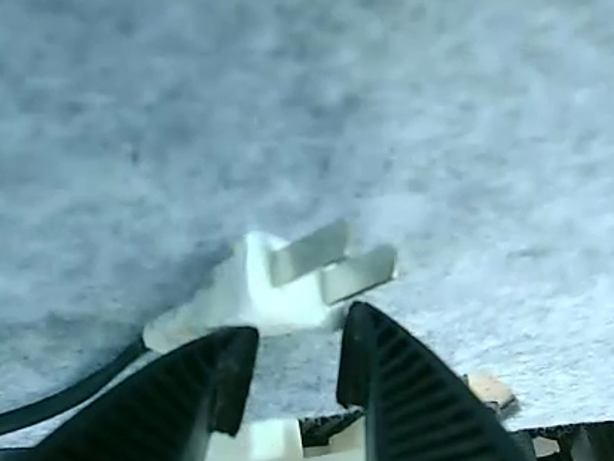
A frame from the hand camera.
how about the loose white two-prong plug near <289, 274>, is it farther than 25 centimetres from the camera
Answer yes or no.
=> no
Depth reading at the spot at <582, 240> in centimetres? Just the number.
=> 13
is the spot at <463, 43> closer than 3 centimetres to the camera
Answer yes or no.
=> no
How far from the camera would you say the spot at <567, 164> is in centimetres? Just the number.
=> 11
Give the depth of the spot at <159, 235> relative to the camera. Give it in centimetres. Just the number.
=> 10
